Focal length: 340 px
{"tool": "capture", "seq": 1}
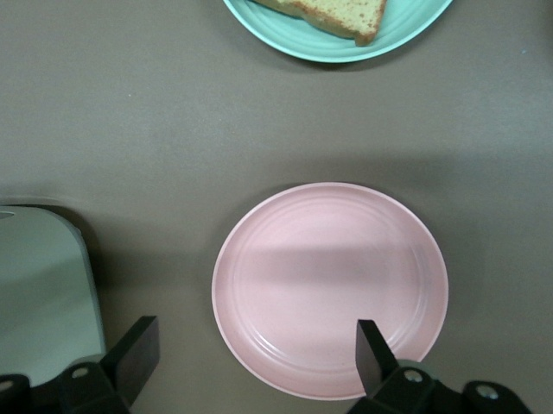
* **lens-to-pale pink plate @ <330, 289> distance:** 304 mm
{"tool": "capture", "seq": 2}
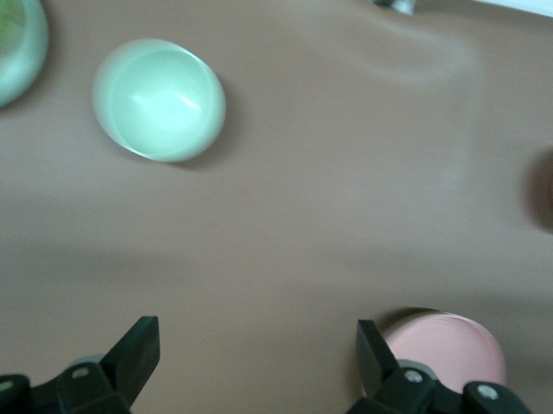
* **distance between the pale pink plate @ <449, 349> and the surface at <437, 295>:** 75 mm
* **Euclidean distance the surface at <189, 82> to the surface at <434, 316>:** 452 mm
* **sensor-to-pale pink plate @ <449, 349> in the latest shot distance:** 467 mm
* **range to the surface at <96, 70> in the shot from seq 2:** 430 mm
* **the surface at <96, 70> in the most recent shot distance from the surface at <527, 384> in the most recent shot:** 763 mm
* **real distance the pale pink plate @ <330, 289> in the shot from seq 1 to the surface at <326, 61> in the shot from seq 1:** 192 mm
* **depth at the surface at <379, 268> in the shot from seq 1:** 297 mm
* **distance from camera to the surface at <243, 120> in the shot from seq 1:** 282 mm
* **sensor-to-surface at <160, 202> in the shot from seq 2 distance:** 443 mm
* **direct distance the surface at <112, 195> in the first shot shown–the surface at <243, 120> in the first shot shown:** 137 mm
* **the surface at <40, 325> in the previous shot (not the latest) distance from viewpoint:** 239 mm
